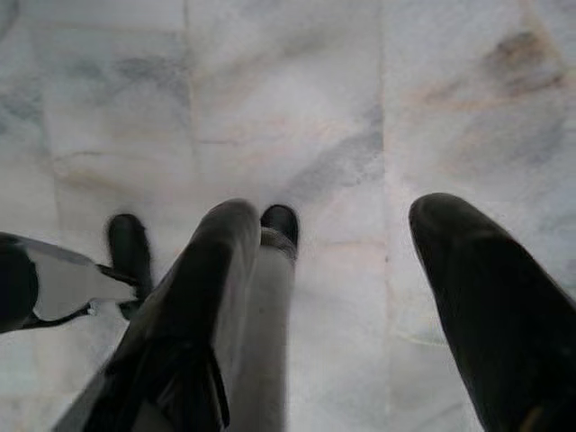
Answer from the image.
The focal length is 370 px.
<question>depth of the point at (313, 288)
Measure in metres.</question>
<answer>0.634m.</answer>
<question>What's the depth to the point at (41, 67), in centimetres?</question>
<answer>64.2cm.</answer>
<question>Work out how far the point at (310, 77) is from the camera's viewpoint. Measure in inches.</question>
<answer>23.6in.</answer>
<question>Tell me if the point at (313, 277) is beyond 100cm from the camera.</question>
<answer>No.</answer>
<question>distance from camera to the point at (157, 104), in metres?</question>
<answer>0.627m.</answer>
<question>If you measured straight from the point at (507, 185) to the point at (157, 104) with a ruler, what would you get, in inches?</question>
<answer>23.8in.</answer>
